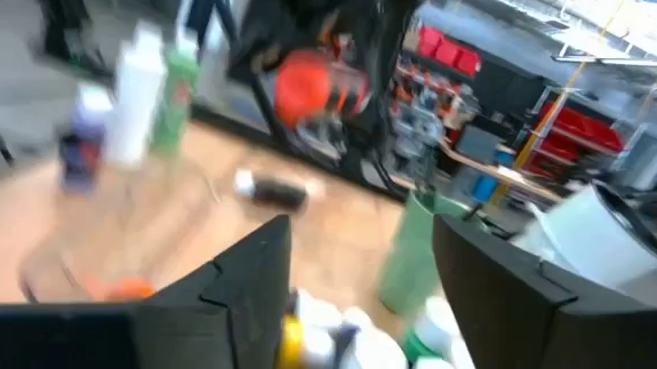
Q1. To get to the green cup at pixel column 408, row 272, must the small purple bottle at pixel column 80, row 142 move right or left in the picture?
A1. right

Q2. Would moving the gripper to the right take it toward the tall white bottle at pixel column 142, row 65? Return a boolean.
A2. false

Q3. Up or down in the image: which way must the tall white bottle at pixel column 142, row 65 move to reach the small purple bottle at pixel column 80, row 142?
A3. down

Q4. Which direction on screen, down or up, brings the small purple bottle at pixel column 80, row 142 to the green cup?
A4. down

